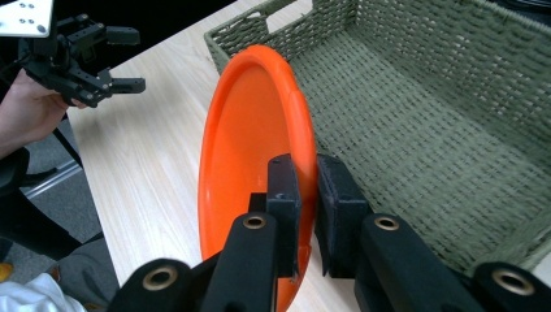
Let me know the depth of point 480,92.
36.2 centimeters
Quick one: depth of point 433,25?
36.5 centimeters
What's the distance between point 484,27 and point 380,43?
16.1 centimeters
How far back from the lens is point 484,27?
31.5 centimeters
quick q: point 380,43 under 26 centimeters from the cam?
No
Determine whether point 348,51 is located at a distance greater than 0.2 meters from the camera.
Yes
